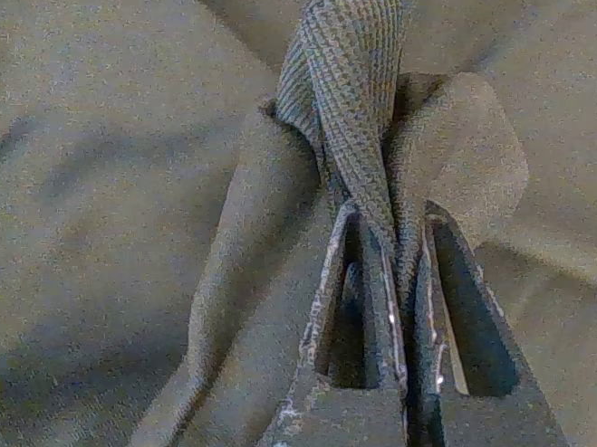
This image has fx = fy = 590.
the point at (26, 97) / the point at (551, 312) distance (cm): 22.5
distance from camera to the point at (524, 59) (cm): 21.7
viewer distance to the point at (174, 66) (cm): 21.4
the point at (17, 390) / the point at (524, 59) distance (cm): 23.4
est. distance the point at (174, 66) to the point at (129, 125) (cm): 2.7
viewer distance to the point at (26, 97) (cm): 21.4
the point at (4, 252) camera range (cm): 22.5
